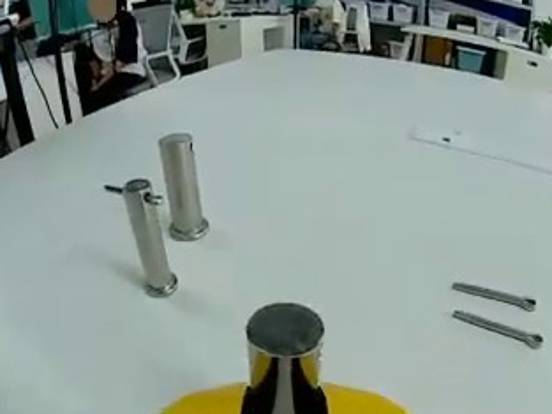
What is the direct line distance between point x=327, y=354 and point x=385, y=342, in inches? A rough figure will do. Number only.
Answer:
1
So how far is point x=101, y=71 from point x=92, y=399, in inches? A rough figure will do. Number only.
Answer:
91
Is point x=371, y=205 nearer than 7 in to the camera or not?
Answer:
Nope
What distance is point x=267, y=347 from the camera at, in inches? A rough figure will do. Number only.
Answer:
4
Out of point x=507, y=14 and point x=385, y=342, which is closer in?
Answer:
point x=385, y=342
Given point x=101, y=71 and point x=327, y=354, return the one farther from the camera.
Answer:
point x=101, y=71
